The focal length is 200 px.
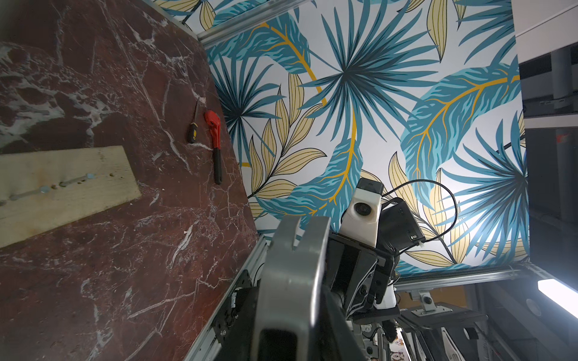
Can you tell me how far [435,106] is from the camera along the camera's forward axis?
653mm

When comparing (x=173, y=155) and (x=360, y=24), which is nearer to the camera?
(x=173, y=155)

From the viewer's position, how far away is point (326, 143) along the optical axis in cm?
74.3

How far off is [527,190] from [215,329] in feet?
3.255

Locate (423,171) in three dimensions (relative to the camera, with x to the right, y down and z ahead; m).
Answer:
(0.462, -0.027, 0.695)

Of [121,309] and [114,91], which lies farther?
[114,91]

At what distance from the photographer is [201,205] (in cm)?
52.8

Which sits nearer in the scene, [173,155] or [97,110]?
[97,110]

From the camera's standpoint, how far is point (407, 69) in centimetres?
65.1

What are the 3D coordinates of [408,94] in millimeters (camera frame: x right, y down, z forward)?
(392, -260, 662)

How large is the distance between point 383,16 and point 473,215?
686 mm

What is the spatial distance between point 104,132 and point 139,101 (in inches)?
4.26

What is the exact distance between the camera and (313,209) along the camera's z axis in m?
0.806

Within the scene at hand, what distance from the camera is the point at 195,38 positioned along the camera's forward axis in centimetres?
68.5

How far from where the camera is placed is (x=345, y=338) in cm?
6.5

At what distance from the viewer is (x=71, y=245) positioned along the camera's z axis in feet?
0.864

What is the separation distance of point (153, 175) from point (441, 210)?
0.867 metres
